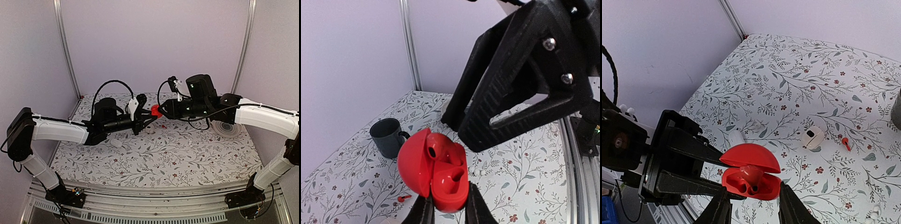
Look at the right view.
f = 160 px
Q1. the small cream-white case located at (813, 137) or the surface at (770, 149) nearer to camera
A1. The small cream-white case located at (813, 137)

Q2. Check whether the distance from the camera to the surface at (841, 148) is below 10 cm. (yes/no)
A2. No

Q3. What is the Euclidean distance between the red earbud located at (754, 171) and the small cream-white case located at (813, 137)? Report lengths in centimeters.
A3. 28 cm

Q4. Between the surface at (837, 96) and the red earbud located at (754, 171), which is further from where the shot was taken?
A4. The surface at (837, 96)

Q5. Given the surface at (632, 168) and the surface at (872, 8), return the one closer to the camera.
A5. The surface at (632, 168)

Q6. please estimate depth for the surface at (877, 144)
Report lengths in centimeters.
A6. 28 cm

